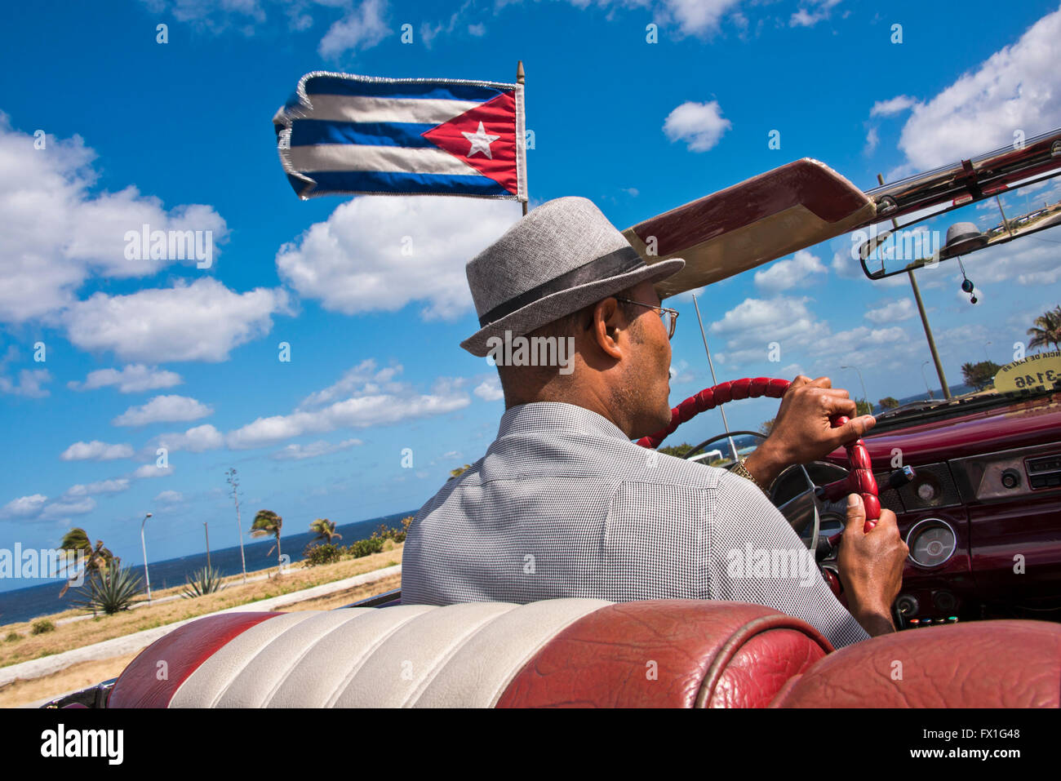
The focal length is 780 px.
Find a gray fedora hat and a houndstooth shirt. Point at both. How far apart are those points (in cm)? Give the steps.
Gray fedora hat: pixel (552, 269), depth ≈ 104.8 cm
Houndstooth shirt: pixel (605, 526), depth ≈ 79.5 cm
Difference across the image ≈ 30.6 cm
Depth difference = 104.8 − 79.5 = 25.3 cm
Straight-line distance = √(difference across the image² + depth difference²) = √(30.6² + 25.3²) = 39.7 cm
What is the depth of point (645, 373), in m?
1.103
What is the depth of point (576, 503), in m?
0.827
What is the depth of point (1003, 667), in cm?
41.6
